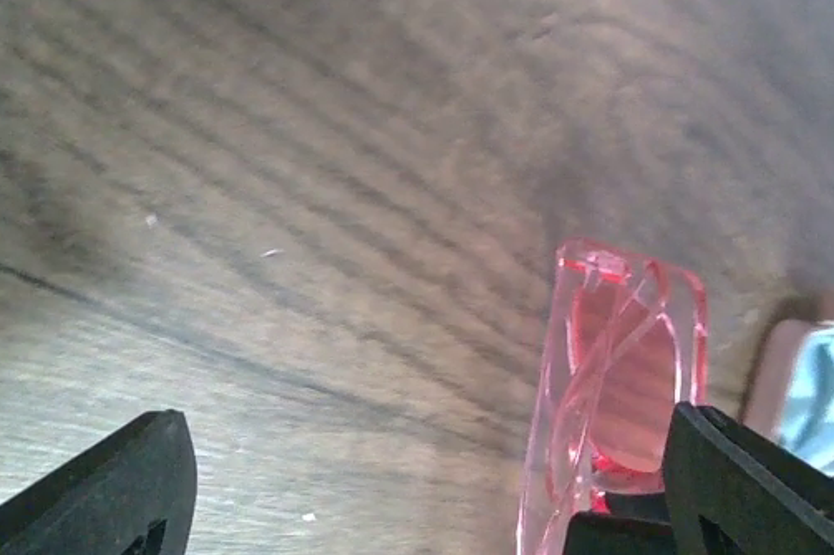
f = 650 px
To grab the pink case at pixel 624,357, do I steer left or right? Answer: right
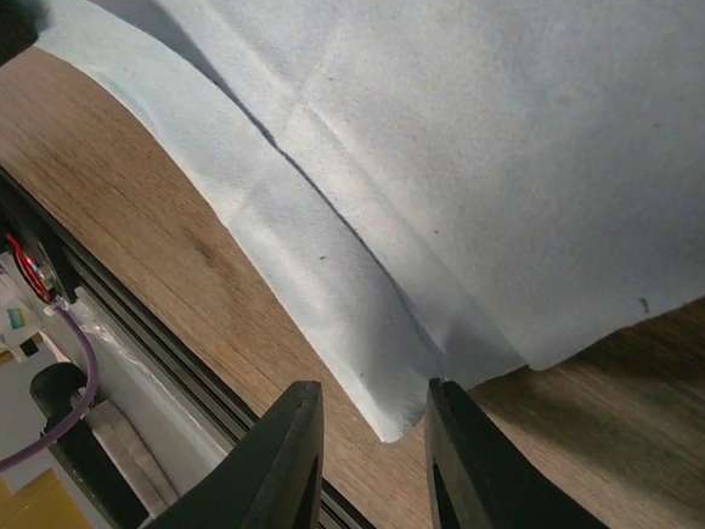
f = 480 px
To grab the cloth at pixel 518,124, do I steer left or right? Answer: right
